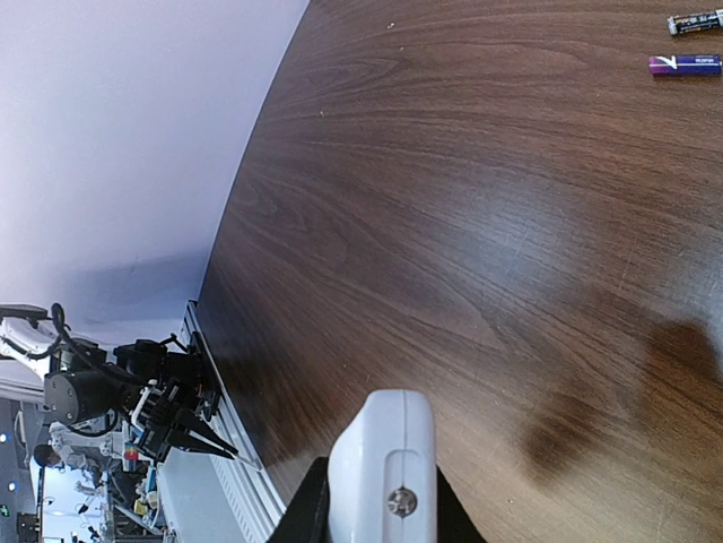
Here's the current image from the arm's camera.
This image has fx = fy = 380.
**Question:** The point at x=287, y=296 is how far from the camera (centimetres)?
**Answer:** 42.3

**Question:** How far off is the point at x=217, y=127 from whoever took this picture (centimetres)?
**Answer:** 68.1

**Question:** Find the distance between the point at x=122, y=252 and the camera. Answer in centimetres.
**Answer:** 65.0

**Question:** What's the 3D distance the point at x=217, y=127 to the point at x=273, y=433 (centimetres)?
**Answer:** 57.7

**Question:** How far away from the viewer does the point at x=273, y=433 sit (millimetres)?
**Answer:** 395

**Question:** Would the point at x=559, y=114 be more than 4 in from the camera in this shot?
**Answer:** yes

